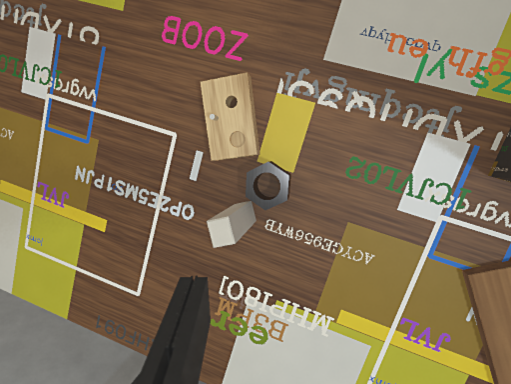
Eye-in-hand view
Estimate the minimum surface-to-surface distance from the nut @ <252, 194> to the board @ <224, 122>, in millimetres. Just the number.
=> 9
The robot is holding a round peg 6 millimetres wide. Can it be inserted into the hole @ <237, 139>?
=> yes
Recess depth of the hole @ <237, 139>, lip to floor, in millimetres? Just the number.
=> 3
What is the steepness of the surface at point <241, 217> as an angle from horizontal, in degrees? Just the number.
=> 90
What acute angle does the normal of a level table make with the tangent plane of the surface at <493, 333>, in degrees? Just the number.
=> 90
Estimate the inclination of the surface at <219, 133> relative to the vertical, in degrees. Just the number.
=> 90
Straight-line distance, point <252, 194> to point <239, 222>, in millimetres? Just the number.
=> 33
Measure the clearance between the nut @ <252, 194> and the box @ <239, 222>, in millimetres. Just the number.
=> 4
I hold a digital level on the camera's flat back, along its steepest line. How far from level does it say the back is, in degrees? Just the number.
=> 14
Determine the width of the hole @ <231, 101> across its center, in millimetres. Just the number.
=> 9
